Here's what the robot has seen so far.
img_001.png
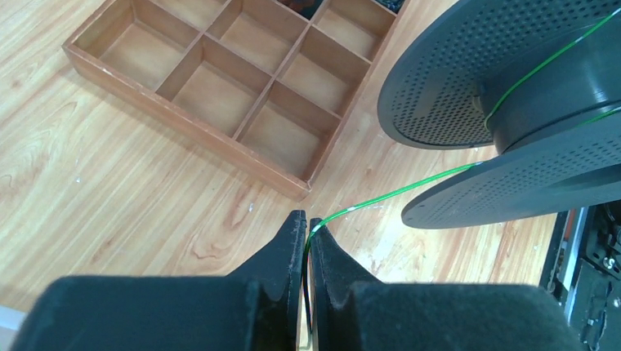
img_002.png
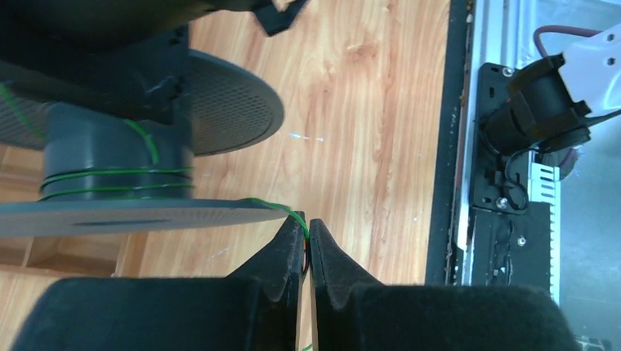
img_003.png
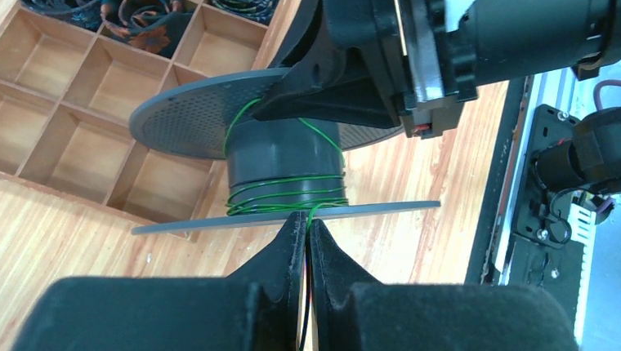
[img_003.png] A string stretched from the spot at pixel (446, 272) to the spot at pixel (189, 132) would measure 350 millimetres.
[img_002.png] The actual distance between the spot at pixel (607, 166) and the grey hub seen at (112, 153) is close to 569 millimetres.
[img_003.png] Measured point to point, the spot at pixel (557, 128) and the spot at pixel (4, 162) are 692 millimetres apart.
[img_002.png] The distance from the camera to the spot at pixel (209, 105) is 201 millimetres.
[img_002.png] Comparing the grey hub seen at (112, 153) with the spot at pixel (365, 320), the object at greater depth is the grey hub seen at (112, 153).
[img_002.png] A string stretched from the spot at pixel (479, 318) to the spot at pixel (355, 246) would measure 382 millimetres.
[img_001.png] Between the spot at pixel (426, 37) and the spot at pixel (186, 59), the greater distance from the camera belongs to the spot at pixel (186, 59).
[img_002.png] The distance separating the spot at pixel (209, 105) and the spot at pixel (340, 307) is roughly 179 millimetres.
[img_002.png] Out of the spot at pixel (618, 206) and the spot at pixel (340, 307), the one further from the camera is the spot at pixel (618, 206).
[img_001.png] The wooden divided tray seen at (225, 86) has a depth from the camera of 392 millimetres.
